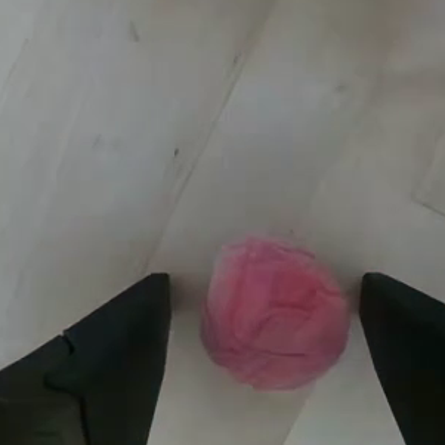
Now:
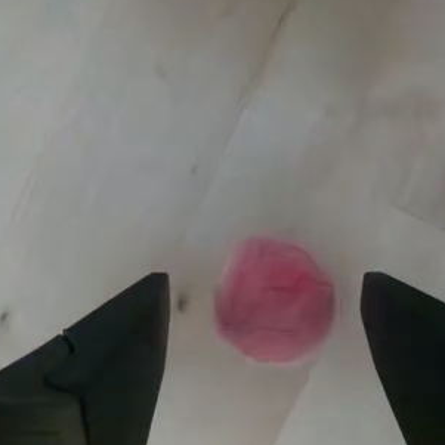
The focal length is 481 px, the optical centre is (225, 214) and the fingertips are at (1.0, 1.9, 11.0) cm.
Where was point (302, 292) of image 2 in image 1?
[307, 307]
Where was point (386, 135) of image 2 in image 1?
[403, 110]
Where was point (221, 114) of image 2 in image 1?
[204, 83]
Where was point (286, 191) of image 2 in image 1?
[283, 181]
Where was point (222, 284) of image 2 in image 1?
[213, 296]
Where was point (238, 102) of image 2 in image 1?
[229, 73]
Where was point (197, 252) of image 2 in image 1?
[178, 257]
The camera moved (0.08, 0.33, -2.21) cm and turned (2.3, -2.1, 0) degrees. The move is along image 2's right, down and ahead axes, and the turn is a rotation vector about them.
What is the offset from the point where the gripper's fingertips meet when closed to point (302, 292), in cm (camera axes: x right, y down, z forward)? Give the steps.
In image 1: (307, 307)
Lens distortion: small
Without the rotation = (307, 307) rotated by (-2.3, 2.1, 0) degrees = (326, 328)
Parallax in y = 328 - 292 = 36 px
Pixels from centre = 328 - 214 = 114 px
Depth = (focal length · move down - pixels from centre · move ahead) / parallax = (481 · 0.33 - 114 · (-2.21)) / 36 = (158.73 - (-251.94)) / 36 = 410.67 / 36 = 11.4 cm
Right of the camera = (x - centre x) · depth / focal length = (302 - 225) · 11.4 / 481 = 1.8 cm
Down from the camera = (y - centre y) · depth / focal length = (292 - 214) · 11.4 / 481 = 1.8 cm
From the fingertips = (right, down, depth) - fingertips = (1.8, 1.8, 11.4) - (1.0, 1.9, 11.0) = (0.8, -0.1, 0.4) cm
Between the fingers? yes
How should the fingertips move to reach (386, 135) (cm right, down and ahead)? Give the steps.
In image 1: (403, 110)
Lens distortion: small
Without the rotation = (403, 110) rotated by (-2.3, 2.1, 0) degrees = (422, 129)
Parallax in x = 422 - 386 = 36 px
Pixels from centre = 422 - 225 = 197 px
Depth = (focal length · move right - pixels from centre · move ahead) / parallax = (481 · 0.08 - 197 · (-2.21)) / 36 = (38.48 - (-435.37)) / 36 = 473.85 / 36 = 13.2 cm
Right of the camera = (x - centre x) · depth / focal length = (386 - 225) · 13.2 / 481 = 4.4 cm
Down from the camera = (y - centre y) · depth / focal length = (135 - 214) · 13.2 / 481 = -2.2 cm
From the fingertips = (right, down, depth) - fingertips = (4.4, -2.2, 13.2) - (1.0, 1.9, 11.0) = (3.4, -4.1, 2.2) cm
Between the fingers? no
